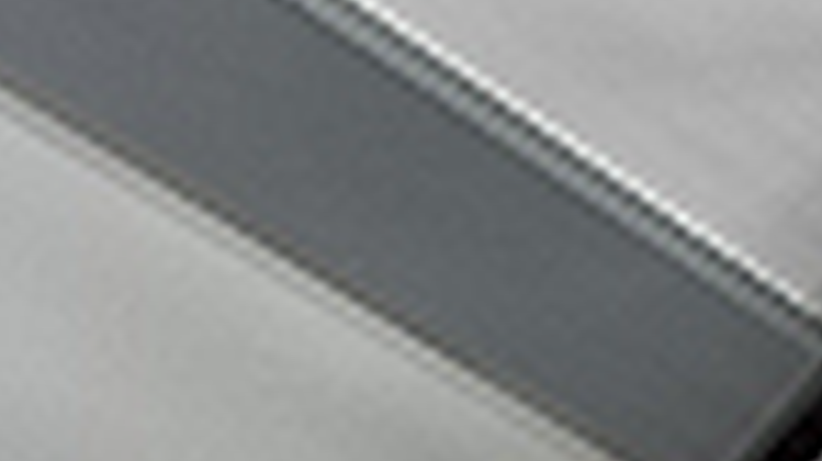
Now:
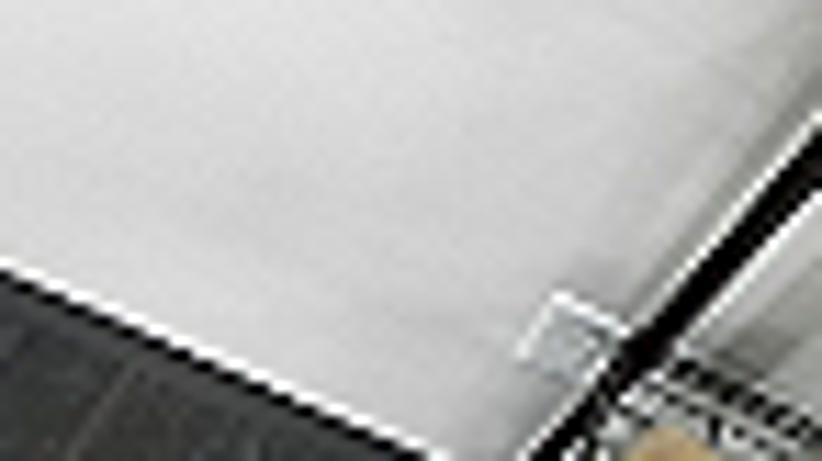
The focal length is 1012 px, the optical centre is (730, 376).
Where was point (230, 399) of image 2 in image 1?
out of view
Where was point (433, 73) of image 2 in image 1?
out of view
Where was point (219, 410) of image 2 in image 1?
out of view
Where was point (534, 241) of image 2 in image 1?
out of view
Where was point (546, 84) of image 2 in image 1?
out of view
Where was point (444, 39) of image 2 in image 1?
out of view
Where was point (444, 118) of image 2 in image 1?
out of view
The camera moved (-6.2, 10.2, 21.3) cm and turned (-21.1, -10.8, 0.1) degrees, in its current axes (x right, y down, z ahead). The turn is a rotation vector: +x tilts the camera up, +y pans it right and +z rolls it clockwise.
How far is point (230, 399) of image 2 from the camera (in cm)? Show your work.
Match in image 1: out of view, so can't triangulate
Estimated depth ≈ 107.7 cm
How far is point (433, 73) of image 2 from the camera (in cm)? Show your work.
Match in image 1: out of view, so can't triangulate
Estimated depth ≈ 63.3 cm
